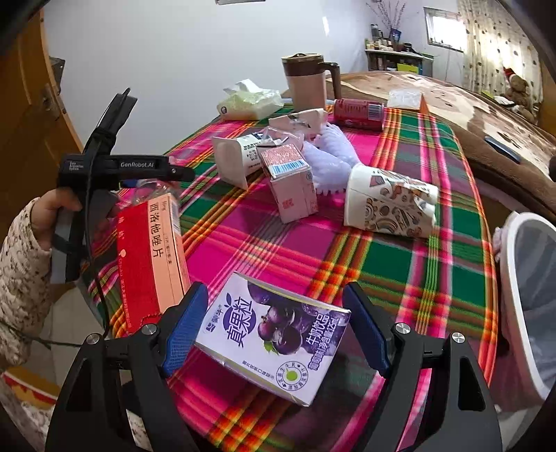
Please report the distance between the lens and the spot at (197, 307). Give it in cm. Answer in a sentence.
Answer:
Relative to the camera, the spot at (197, 307) sits at a depth of 9.8 centimetres.
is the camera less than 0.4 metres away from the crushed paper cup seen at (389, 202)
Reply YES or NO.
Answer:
YES
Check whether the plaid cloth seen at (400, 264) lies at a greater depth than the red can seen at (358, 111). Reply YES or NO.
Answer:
NO
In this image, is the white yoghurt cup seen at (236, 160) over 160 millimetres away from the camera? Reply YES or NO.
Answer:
YES
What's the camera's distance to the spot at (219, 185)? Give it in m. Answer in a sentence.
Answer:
The spot at (219, 185) has a depth from the camera of 0.269 metres.
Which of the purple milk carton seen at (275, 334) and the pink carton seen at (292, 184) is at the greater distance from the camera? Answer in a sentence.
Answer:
Between the purple milk carton seen at (275, 334) and the pink carton seen at (292, 184), the more distant from the lens is the pink carton.
